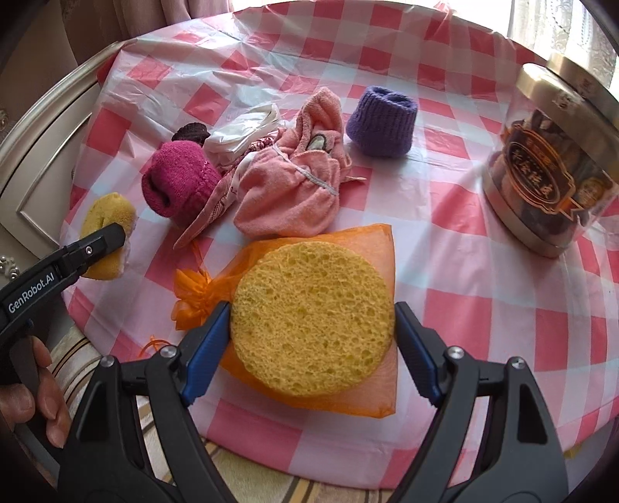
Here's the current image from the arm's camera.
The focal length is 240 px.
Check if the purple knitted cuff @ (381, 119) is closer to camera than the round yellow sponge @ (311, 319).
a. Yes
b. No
b
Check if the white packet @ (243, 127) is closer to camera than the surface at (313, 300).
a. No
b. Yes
a
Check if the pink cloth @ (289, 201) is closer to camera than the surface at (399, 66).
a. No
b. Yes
b
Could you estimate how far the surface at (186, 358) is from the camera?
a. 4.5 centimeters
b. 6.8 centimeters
b
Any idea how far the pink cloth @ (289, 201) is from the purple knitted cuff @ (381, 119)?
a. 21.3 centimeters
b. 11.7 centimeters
b
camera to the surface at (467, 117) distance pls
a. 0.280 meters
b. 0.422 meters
a
